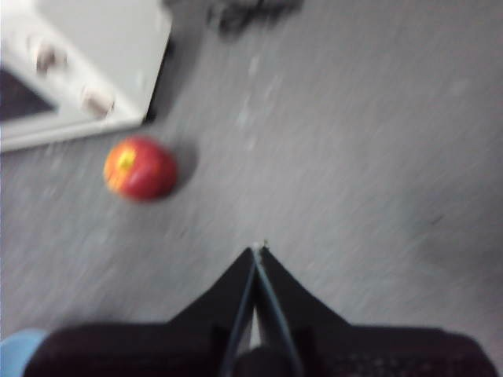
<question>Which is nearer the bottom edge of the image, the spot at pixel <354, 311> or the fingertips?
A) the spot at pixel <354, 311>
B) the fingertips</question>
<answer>A</answer>
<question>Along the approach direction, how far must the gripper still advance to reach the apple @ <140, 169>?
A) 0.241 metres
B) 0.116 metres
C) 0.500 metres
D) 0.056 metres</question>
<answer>A</answer>
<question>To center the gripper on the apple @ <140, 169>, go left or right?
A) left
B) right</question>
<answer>A</answer>
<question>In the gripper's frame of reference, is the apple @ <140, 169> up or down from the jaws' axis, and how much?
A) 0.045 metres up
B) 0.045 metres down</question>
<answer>B</answer>
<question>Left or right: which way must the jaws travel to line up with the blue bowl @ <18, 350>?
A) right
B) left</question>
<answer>B</answer>
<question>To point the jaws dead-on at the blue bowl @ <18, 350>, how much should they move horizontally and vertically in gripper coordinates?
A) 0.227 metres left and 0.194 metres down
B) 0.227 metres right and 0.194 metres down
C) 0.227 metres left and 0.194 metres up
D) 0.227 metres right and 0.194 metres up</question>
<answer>A</answer>
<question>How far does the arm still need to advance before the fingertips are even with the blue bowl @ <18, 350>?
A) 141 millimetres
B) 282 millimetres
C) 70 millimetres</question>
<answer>A</answer>
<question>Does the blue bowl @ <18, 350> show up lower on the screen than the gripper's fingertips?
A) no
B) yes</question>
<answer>B</answer>
